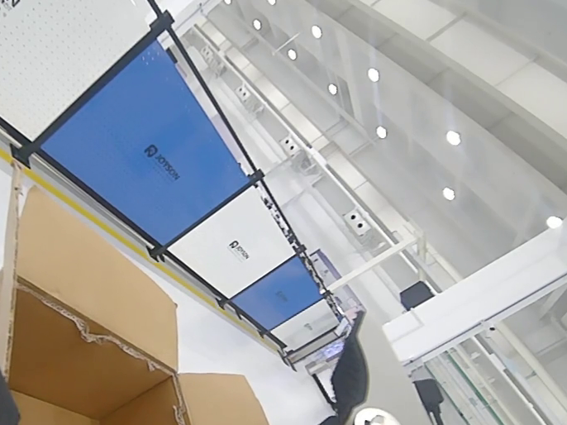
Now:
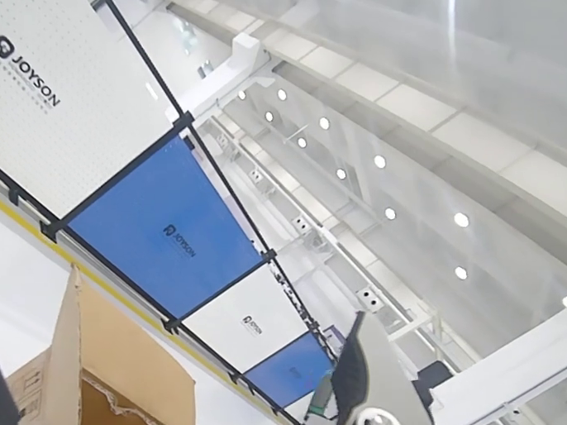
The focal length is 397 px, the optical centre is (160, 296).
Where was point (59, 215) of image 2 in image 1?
[31, 137]
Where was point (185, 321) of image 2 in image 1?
[171, 247]
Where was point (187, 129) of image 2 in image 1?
[167, 35]
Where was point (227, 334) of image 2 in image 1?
[214, 260]
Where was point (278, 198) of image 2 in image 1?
[266, 117]
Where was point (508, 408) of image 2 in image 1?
[485, 326]
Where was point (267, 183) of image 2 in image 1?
[255, 100]
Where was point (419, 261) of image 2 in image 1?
[408, 182]
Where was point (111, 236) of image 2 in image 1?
[89, 159]
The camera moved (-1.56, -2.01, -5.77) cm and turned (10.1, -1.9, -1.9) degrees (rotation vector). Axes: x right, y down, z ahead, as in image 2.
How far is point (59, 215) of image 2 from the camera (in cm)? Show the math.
Same point in image 1: (31, 137)
Lens distortion: small
Without the rotation = (31, 137) rotated by (-10.1, 1.9, 1.9) degrees = (56, 211)
Parallax in y = 211 - 215 = -4 px, too small to triangulate
Depth ~ 250.7 cm
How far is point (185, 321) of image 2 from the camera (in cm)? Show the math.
Same point in image 1: (171, 247)
Lens distortion: small
Without the rotation = (171, 247) rotated by (-10.1, 1.9, 1.9) degrees = (185, 318)
Parallax in y = 318 - 321 = -3 px, too small to triangulate
Depth ~ 352.9 cm
